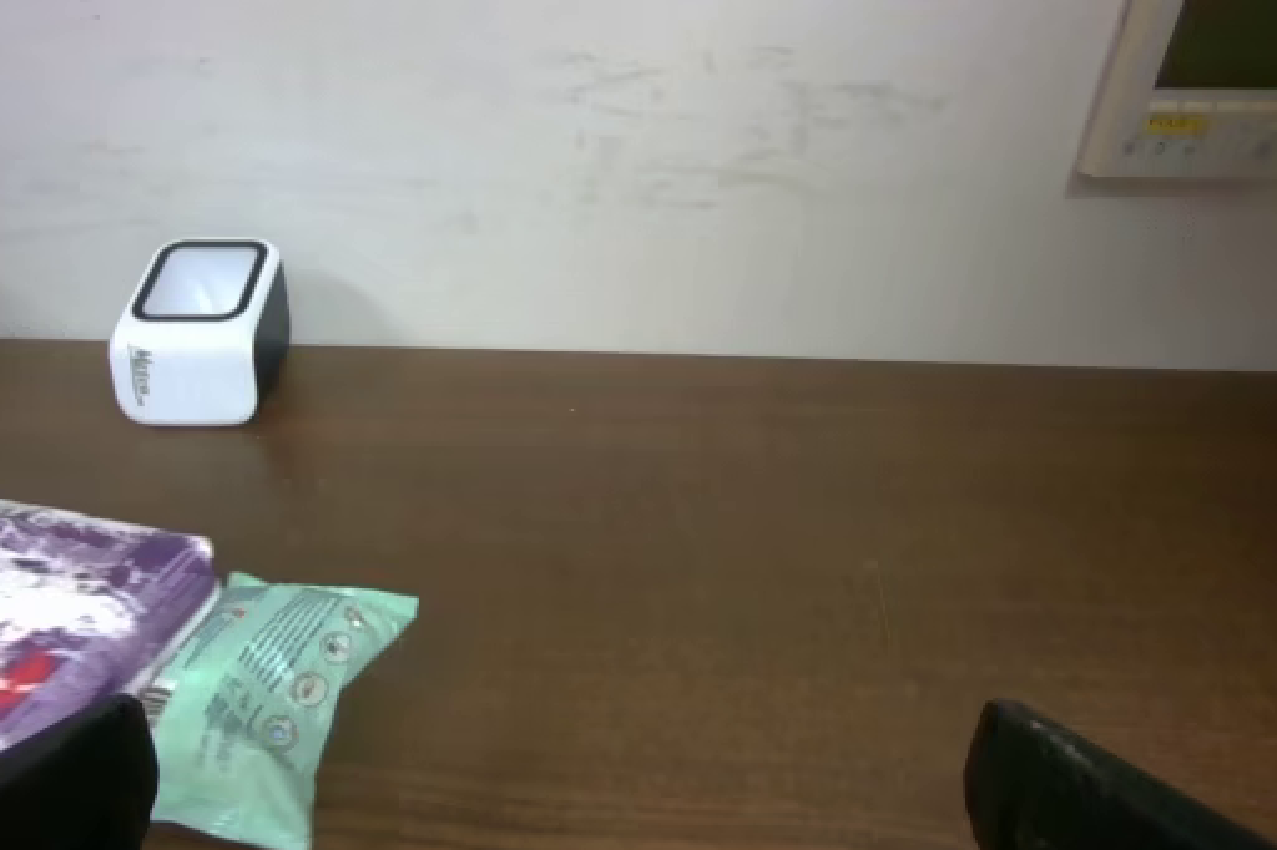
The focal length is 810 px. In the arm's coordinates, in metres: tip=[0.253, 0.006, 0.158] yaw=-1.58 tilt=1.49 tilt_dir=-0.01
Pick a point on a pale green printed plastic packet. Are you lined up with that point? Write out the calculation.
Pale green printed plastic packet: at (240, 699)
Going straight down, the gripper lands: below the image
Gap right in the image ~ -0.101 m
Gap up in the image ~ 0.123 m
Image right, in the arm's axes = (cos(yaw), sin(yaw)) = (cos(-1.58), sin(-1.58)) = (-0.009, -1.000)
Image up, in the arm's axes = (-sin(yaw), cos(yaw)) = (1.000, -0.009)
Move = gap right * image right + gap up * image up = -0.101 * (-0.009, -1.000) + 0.123 * (1.000, -0.009) = (0.124, 0.100) m
Target = tip + move = (0.253, 0.006) + (0.124, 0.100) = (0.377, 0.106) m
Length of the move = sqrt(0.124**2 + 0.100**2) = 0.159 m
Lined up (within 0.02 m)? 0.159 >= 0.02, so no
